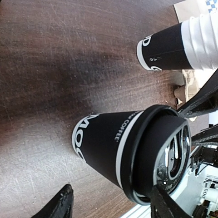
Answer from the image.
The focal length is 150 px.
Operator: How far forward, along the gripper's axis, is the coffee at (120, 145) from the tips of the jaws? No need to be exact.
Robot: 1 inch
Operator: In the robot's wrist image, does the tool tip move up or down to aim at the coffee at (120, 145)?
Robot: up
